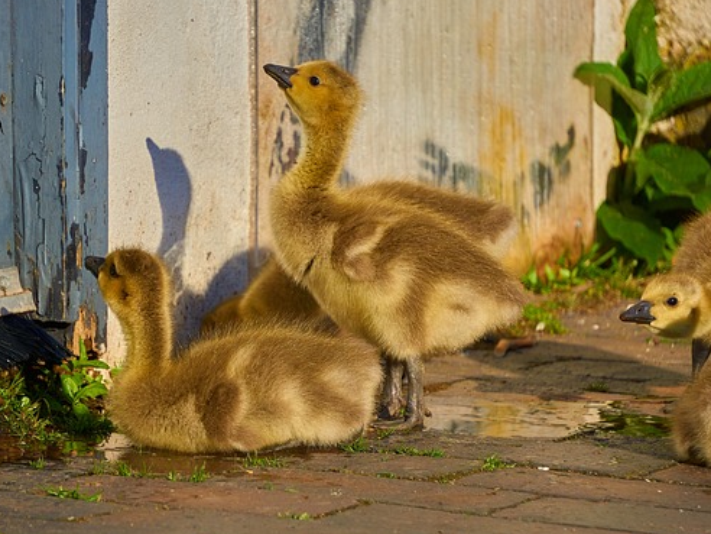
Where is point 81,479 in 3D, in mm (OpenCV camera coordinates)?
(-918, 712, 10777)

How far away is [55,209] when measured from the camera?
45.8ft

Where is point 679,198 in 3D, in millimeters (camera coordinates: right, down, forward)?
(2206, -462, 21891)

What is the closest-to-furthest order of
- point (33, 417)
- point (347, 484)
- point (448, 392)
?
point (347, 484) < point (33, 417) < point (448, 392)

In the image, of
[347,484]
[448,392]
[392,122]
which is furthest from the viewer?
[392,122]

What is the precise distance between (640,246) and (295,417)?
32.6 ft

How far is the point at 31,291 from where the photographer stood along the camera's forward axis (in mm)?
14029

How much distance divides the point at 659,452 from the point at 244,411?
1598 millimetres

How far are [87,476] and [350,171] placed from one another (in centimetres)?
701

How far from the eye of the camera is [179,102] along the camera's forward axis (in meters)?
15.4

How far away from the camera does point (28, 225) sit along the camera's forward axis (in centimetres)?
1402

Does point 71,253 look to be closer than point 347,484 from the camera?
No

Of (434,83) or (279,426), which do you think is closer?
(279,426)

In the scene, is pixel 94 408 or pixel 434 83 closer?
pixel 94 408

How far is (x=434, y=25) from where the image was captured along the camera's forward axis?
1925 cm

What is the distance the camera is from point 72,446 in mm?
12385

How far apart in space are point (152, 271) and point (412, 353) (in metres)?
1.38

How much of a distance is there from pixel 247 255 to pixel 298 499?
249 inches

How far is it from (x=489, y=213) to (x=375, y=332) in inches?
69.9

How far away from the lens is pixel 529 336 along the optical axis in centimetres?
1840

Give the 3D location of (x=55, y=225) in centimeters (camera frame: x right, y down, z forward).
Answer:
(-130, -18, 1397)

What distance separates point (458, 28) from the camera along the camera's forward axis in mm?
19752

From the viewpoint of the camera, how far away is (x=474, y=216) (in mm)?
14848
